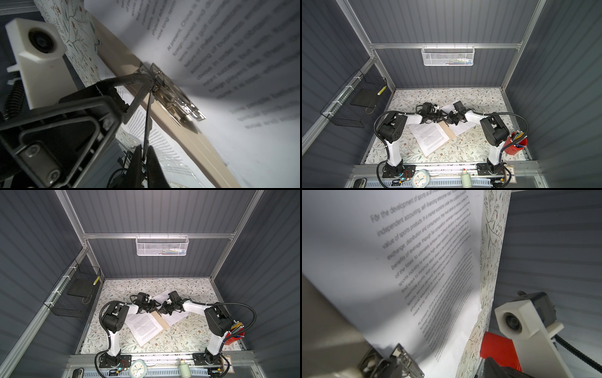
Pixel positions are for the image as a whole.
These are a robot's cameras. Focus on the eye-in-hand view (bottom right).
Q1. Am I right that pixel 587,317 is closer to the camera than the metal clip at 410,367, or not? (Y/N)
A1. N.

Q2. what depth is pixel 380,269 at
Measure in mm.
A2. The estimated depth of pixel 380,269 from the camera is 74 mm.

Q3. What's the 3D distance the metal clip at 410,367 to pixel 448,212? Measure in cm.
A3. The vector from the metal clip at 410,367 to pixel 448,212 has a length of 14.7 cm.

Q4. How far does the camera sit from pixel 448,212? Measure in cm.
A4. From where the picture was taken, pixel 448,212 is about 13.7 cm away.

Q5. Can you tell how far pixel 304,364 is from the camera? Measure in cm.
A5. Measured from the camera, pixel 304,364 is 4.8 cm away.

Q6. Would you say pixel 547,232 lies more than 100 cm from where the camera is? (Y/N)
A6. N.

